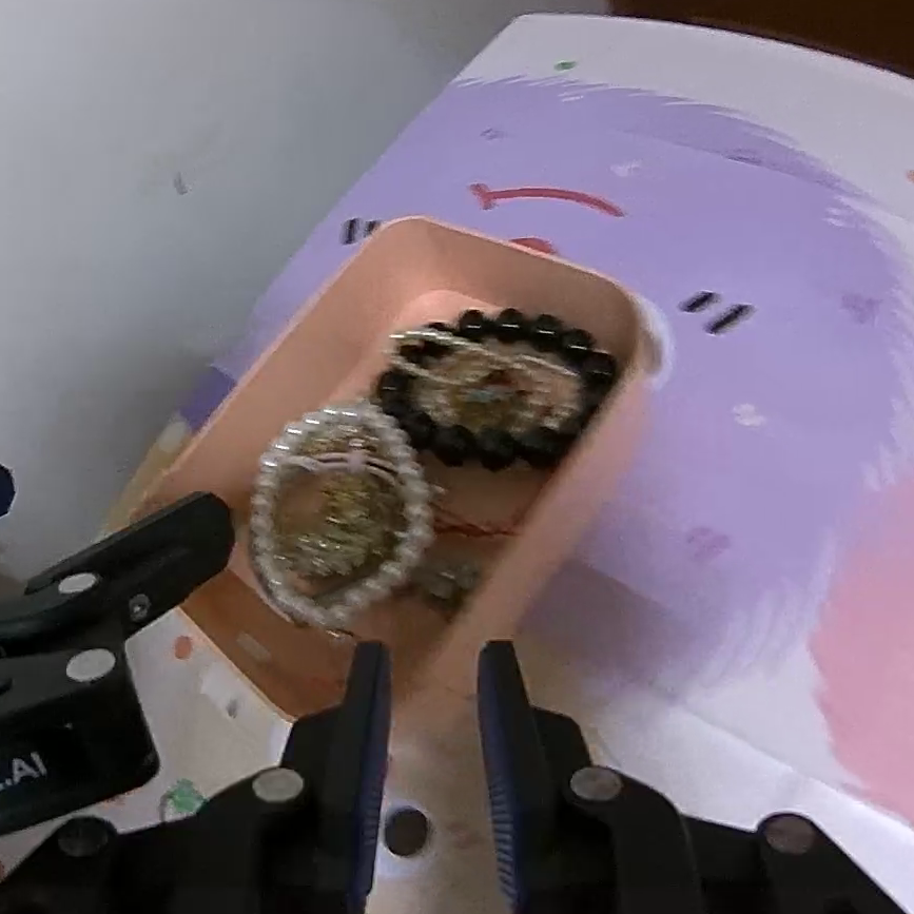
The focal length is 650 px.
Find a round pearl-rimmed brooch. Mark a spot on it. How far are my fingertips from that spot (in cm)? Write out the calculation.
Where the fingertips would meet: pixel (436, 669), depth: about 12.9 cm
Round pearl-rimmed brooch: pixel (326, 572), depth: about 23.0 cm
Forward = object depth - fingertip depth = 23.0 - 12.9 = 10.1 cm
Right of the fingertips: about -3.9 cm
Down from the fingertips: about -0.7 cm
Total distance = sqrt(forward^2 + right^2 + down^2) = sqrt(10.1^2 + (-3.9)^2 + (-0.7)^2) = 10.8 cm
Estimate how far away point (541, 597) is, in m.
0.22
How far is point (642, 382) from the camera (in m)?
0.20
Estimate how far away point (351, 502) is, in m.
0.23
